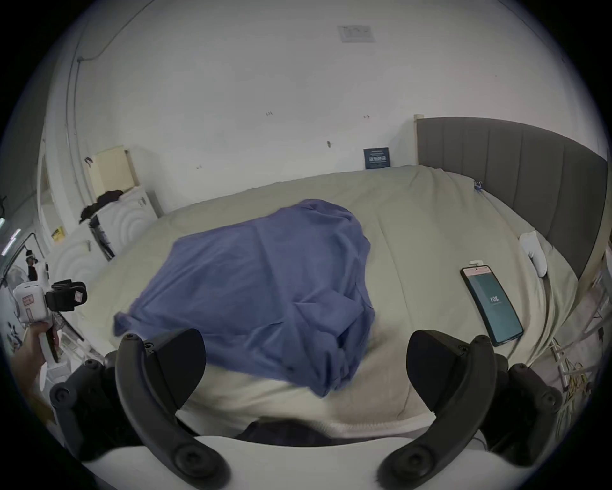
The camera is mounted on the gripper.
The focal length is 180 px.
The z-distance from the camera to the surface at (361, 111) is 91cm.
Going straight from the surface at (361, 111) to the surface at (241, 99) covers 79cm.
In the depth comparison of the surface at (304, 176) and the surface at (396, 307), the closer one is the surface at (396, 307).
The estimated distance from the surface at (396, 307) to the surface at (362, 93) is 122cm.
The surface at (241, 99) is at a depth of 89cm.
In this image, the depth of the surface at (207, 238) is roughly 54cm.
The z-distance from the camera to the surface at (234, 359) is 21cm.
